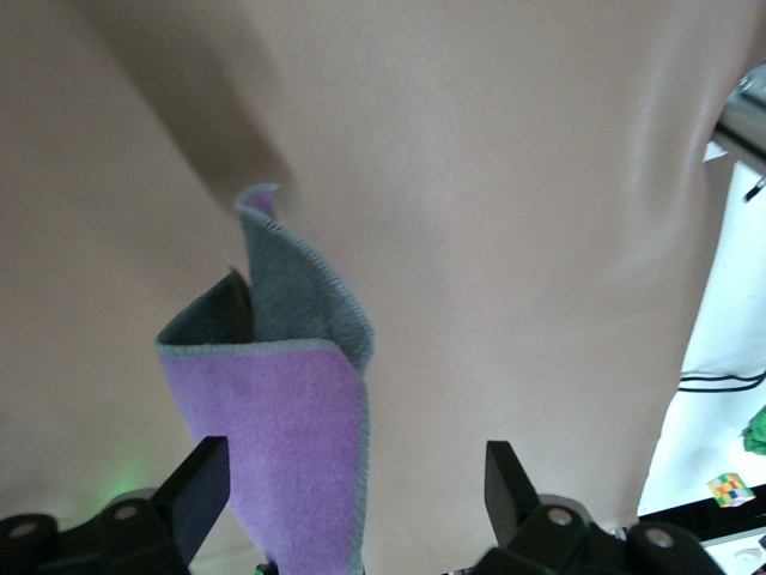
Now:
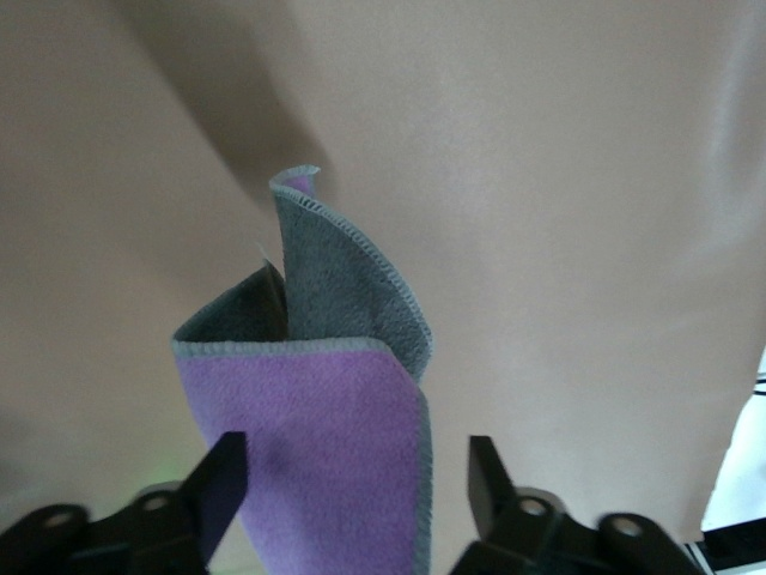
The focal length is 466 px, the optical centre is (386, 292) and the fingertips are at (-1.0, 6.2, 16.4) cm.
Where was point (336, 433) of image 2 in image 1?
[295, 415]
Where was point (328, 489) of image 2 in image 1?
[289, 458]
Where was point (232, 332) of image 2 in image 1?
[205, 333]
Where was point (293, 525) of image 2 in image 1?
[263, 487]
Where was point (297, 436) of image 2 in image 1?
[264, 419]
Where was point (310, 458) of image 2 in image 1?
[275, 435]
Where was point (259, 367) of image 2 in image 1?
[232, 364]
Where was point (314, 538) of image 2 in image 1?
[278, 497]
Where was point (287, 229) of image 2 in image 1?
[252, 246]
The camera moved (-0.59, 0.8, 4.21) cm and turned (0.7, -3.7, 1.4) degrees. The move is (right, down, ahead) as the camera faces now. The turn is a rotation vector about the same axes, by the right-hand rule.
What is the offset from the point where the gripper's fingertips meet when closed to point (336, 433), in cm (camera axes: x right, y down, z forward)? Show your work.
In image 1: (295, 415)
Lens distortion: small
Corrected for the turn = (295, 415) rotated by (-0.7, 3.7, -1.4) degrees = (329, 422)
Shift in y = 422 − 433 = -11 px
Pixels from centre = 422 − 292 = 130 px
Depth = (focal length × move down − pixels from centre × move ahead) ÷ shift = (466 × 0.8 − 130 × 4.21) ÷ (-11) = (372.8 − 547.3) ÷ (-11) = -174.5 ÷ (-11) = 15.9 cm
Right of the camera = (x − centre x) × depth ÷ focal length = (336 − 386) × 15.9 ÷ 466 = -1.7 cm
Down from the camera = (y − centre y) × depth ÷ focal length = (433 − 292) × 15.9 ÷ 466 = 4.8 cm
Offset = (right, down, depth) − fingertips = (-1.7, 4.8, 15.9) − (-1.0, 6.2, 16.4) = (-0.7, -1.4, -0.5) cm
Between the fingers? maybe
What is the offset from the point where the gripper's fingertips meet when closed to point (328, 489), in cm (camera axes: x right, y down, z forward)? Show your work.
In image 1: (289, 458)
Lens distortion: small
Corrected for the turn = (289, 458) rotated by (-0.7, 3.7, -1.4) degrees = (324, 465)
Shift in y = 465 − 489 = -24 px
Pixels from centre = 465 − 292 = 173 px
Depth = (focal length × move down − pixels from centre × move ahead) ÷ shift = (466 × 0.8 − 173 × 4.21) ÷ (-24) = (372.8 − 728.33) ÷ (-24) = -355.53 ÷ (-24) = 14.8 cm
Right of the camera = (x − centre x) × depth ÷ focal length = (328 − 386) × 14.8 ÷ 466 = -1.8 cm
Down from the camera = (y − centre y) × depth ÷ focal length = (489 − 292) × 14.8 ÷ 466 = 6.3 cm
Offset = (right, down, depth) − fingertips = (-1.8, 6.3, 14.8) − (-1.0, 6.2, 16.4) = (-0.8, 0.1, -1.6) cm
Between the fingers? yes
